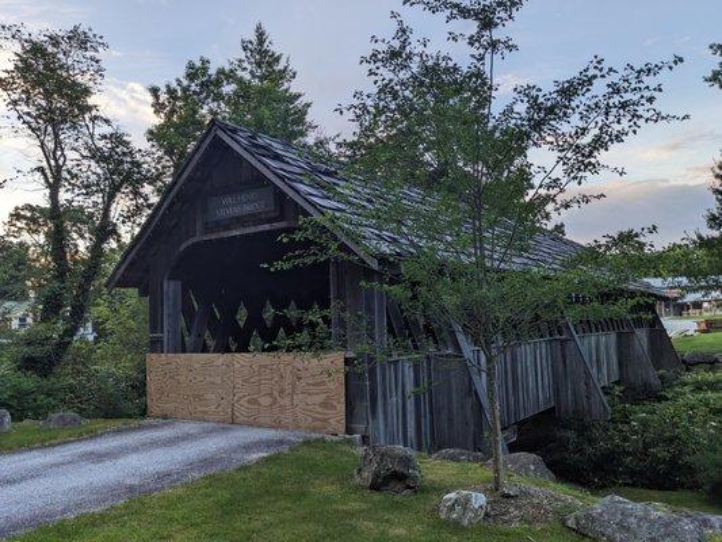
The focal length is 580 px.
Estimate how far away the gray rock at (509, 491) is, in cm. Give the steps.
Edges: (499, 492), (520, 492)
Physical span ≈ 22.6 cm
Apparent span = 520 - 499 = 21 px
Distance from the camera = focal length × physical span / apparent span = 580 × 22.6 / 21 = 624.2 cm
